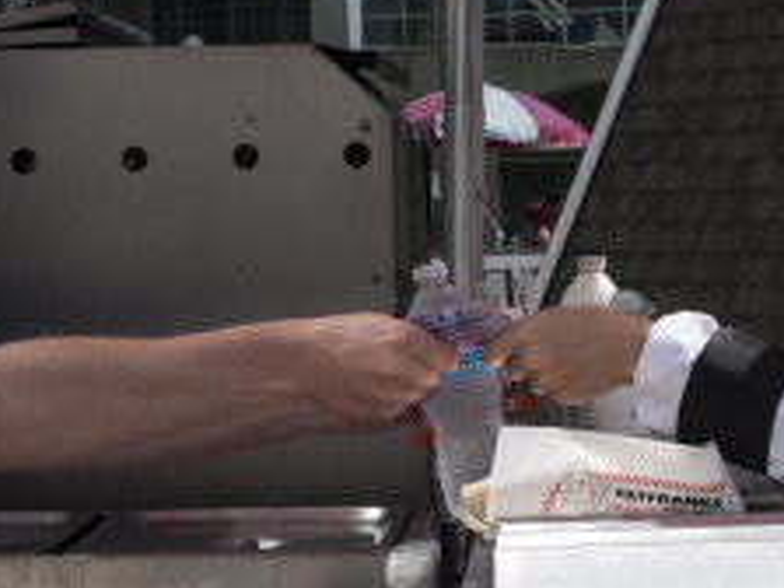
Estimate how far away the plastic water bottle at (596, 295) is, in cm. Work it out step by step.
Opposite edges: (601, 255), (597, 429)
Real size ≈ 22.2 cm
Size in pixels = sqrt((601 - 597)^2 + (429 - 255)^2) = 174 px
Focal length ≈ 2170 px
Distance from the camera = focal length * real size / size in pixels = 2170 * 22.2 / 174 = 276.9 cm
